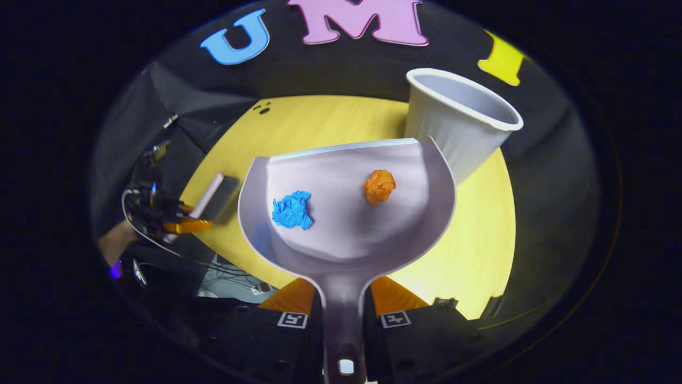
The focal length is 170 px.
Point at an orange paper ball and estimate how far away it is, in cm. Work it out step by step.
Pixel: (379, 186)
Edge pixels: (367, 178), (389, 195)
Size in the image = sqrt((389 - 367)^2 + (195 - 178)^2) = 28 px
Physical size ≈ 2.7 cm
Distance = focal length * physical size / size in the image = 170 * 2.7 / 28 = 16.4 cm
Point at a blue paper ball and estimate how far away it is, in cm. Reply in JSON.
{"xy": [292, 210], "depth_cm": 16.8}
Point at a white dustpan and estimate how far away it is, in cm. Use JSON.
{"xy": [346, 234], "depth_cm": 15.3}
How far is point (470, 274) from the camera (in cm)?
22.2
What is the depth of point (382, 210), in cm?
15.6
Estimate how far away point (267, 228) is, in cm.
15.8
